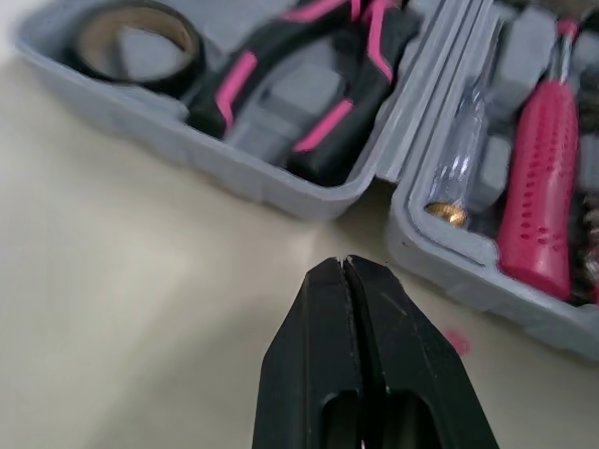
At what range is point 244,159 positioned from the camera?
11.4cm

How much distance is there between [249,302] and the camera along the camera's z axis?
4.40 inches

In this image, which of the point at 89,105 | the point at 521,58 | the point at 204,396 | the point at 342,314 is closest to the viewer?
the point at 342,314

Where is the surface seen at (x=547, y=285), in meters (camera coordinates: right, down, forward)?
(0.069, 0.017, 0.108)

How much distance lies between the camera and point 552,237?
0.377 ft

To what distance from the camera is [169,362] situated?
0.334ft

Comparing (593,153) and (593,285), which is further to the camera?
(593,153)

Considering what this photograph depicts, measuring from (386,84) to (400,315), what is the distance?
9.7 cm

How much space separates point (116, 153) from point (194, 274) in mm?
48

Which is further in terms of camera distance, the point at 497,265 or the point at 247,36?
the point at 247,36

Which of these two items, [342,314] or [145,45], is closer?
[342,314]

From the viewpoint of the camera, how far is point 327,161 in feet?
0.395

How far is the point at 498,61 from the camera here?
162 mm

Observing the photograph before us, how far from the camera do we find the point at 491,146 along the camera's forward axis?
140mm

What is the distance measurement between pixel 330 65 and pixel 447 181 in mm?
61

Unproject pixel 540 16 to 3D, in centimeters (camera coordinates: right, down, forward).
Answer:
(11.3, -9.7, 18.3)

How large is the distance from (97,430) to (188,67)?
10.9 cm

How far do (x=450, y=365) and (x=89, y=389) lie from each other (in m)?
0.085

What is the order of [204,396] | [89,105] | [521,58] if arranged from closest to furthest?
[204,396]
[89,105]
[521,58]

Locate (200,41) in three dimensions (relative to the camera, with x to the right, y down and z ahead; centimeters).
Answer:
(-3.4, -6.4, 13.9)

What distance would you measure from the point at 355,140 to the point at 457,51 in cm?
6.6

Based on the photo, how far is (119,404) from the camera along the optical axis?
0.096 meters

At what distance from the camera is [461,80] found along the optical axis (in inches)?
5.79
